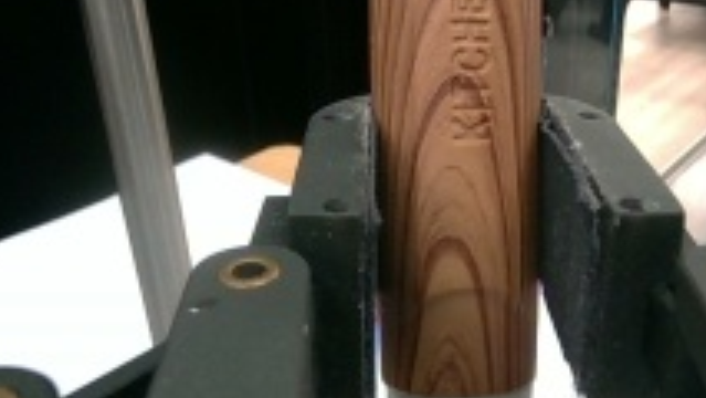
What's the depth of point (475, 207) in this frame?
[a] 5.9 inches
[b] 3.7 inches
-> [b] 3.7 inches
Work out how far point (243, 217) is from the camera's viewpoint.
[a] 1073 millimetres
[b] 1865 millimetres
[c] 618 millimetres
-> [c] 618 millimetres
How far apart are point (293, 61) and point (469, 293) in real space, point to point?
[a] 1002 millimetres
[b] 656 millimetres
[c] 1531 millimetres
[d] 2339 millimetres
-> [c] 1531 millimetres
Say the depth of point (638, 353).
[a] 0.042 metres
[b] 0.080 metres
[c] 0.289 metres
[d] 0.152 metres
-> [b] 0.080 metres
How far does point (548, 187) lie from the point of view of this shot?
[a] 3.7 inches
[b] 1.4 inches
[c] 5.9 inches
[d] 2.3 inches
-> [a] 3.7 inches
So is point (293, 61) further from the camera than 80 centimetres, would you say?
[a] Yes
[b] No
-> [a] Yes
